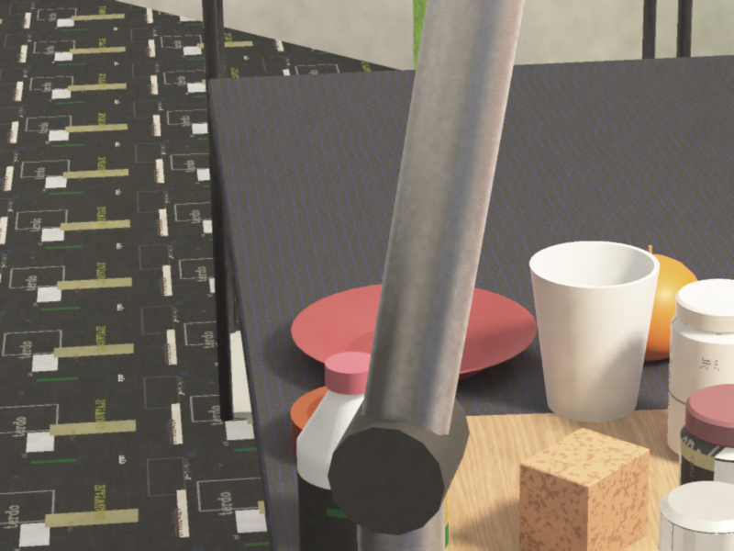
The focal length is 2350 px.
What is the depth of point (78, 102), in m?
4.474
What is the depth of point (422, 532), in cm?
119.8
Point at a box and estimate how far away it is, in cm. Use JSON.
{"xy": [583, 495], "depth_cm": 138.3}
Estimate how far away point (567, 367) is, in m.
1.584
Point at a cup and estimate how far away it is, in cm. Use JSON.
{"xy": [593, 325], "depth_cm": 156.2}
